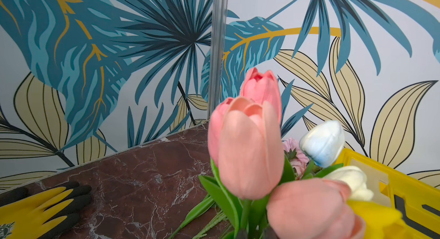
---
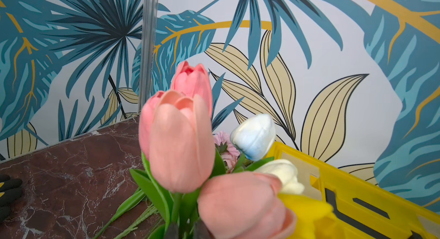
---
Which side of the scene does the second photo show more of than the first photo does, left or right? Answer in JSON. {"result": "right"}
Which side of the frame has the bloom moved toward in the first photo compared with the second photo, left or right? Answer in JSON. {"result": "right"}
